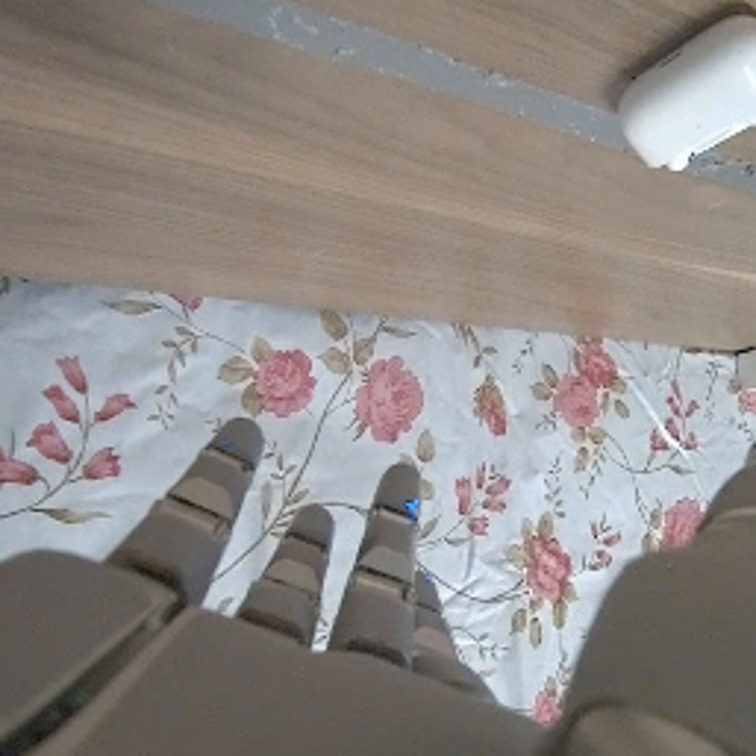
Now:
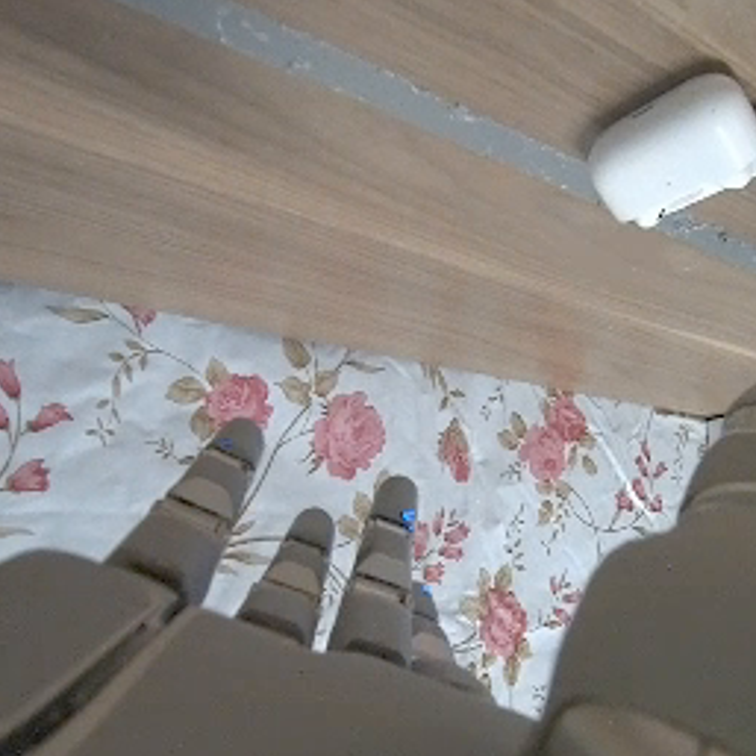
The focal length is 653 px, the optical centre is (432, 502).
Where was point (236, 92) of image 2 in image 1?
[286, 83]
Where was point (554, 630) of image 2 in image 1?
[598, 575]
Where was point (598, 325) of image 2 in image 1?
[626, 269]
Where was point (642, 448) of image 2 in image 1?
[673, 388]
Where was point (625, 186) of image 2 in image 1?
[654, 133]
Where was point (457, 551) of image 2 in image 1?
[499, 503]
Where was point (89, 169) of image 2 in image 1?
[147, 168]
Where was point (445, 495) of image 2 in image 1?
[485, 450]
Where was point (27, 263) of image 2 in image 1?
[86, 262]
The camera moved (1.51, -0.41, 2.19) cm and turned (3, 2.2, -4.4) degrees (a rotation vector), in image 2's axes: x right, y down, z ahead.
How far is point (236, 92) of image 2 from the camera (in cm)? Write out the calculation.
Match in image 1: (286, 83)
Lens distortion: small, but non-square pixels can throw off triangulation
Depth by eye ≈ 23.1 cm
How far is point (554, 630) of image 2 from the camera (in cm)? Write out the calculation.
Match in image 1: (598, 575)
Lens distortion: small, but non-square pixels can throw off triangulation
Depth by eye ≈ 63.1 cm
